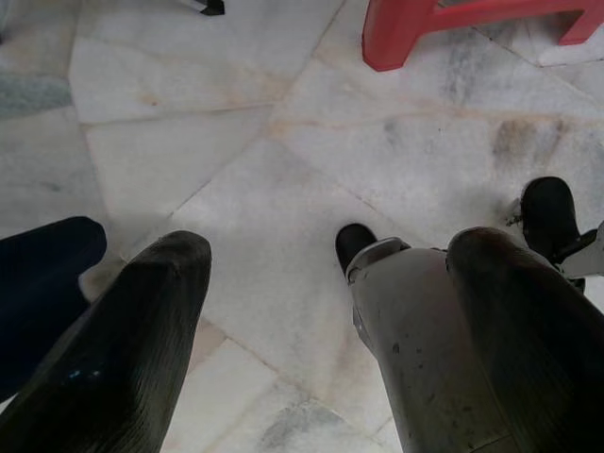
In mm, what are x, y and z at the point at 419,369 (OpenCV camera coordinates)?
(35, 45, 119)

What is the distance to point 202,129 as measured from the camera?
62.5cm

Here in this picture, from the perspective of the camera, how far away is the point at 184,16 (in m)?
0.619

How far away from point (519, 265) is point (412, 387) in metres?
0.059

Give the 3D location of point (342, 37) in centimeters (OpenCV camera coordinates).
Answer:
(5.4, -29.8, 60.5)

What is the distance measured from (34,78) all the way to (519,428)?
813 mm

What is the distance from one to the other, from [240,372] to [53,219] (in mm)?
414

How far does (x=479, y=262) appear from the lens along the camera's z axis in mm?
86

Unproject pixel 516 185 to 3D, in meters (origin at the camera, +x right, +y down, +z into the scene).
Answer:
(0.326, -0.063, 0.599)

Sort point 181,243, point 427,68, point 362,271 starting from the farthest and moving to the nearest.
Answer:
point 427,68 > point 362,271 > point 181,243

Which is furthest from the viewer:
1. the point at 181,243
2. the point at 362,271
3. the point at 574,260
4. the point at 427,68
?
the point at 427,68

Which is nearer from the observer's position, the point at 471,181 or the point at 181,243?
the point at 181,243

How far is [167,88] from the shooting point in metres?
0.626

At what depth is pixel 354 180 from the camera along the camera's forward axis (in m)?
0.613

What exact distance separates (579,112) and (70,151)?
823 mm

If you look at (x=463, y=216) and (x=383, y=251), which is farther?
(x=463, y=216)

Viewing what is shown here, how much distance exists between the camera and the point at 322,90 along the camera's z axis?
0.610 m

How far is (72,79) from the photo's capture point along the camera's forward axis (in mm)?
637

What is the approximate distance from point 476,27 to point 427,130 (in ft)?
0.572

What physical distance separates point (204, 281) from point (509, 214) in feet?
1.998

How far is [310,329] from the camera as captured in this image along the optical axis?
2.045 ft

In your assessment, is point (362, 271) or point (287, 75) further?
point (287, 75)

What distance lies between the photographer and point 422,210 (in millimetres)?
608
